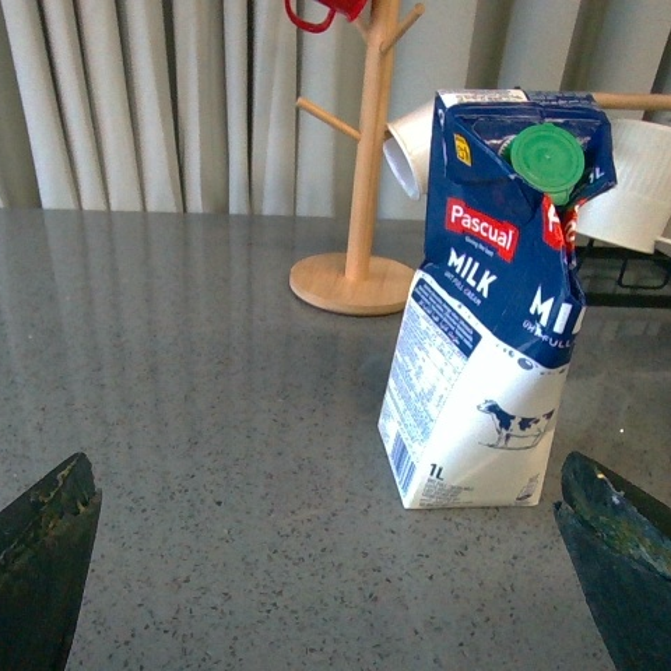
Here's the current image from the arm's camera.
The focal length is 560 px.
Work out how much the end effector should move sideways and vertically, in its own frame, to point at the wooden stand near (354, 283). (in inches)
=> right: 2.9 in, down: 5.7 in
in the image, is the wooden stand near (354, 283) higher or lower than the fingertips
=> higher
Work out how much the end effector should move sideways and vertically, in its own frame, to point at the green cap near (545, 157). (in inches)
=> right: 4.0 in, up: 0.9 in
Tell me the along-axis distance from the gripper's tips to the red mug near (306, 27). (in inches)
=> 16.9 in
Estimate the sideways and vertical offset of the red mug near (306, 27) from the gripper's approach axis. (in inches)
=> right: 0.9 in, up: 2.7 in
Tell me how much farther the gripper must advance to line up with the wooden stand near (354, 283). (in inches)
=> 16.1 in
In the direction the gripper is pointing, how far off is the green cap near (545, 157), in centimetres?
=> 15.1 cm
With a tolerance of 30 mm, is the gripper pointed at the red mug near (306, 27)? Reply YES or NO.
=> NO
